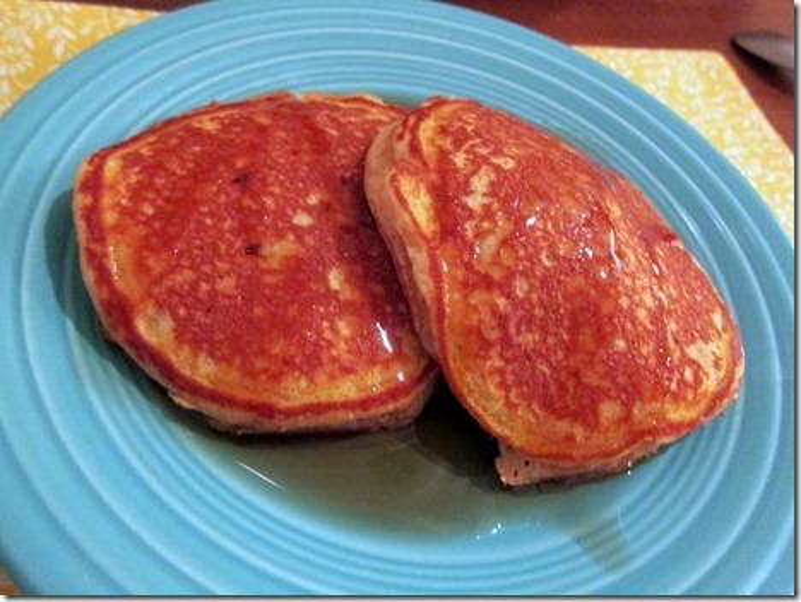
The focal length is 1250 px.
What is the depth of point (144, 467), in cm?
33.1
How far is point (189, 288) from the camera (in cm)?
34.5
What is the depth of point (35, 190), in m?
0.368
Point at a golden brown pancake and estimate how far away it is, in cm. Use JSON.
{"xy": [548, 293], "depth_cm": 35.5}
